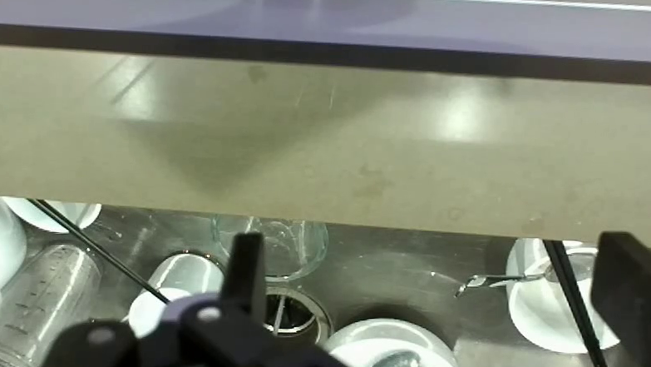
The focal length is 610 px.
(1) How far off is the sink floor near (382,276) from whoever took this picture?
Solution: The camera is separated from the sink floor near (382,276) by 62.5 cm.
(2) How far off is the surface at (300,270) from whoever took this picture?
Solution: The camera is separated from the surface at (300,270) by 60.9 cm.
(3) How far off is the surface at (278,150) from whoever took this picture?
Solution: The camera is separated from the surface at (278,150) by 30.0 cm.
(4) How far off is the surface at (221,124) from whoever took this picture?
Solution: The camera is separated from the surface at (221,124) by 29.7 cm.
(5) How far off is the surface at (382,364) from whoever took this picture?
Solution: The camera is separated from the surface at (382,364) by 60.9 cm.
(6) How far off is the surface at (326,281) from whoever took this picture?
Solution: The camera is separated from the surface at (326,281) by 63.3 cm.
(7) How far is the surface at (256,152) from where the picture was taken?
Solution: Measured from the camera, the surface at (256,152) is 30.2 cm away.
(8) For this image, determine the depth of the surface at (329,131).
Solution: The surface at (329,131) lies at roughly 29.3 cm from the camera.
